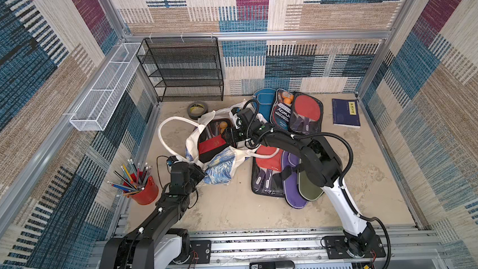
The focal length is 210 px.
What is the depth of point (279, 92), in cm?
115.5
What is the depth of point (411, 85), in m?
0.867
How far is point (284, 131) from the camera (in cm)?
69.3
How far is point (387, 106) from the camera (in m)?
1.027
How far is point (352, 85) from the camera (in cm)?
122.5
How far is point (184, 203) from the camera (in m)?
0.647
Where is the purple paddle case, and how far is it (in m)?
(291, 192), 0.845 m
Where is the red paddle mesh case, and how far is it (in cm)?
(306, 120), 106.4 cm
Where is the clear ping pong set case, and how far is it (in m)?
(281, 111), 1.083 m
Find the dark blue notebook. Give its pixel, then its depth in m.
(346, 112), 1.141 m
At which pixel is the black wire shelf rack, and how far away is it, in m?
(191, 67), 1.118 m
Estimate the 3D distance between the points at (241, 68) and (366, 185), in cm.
79.9
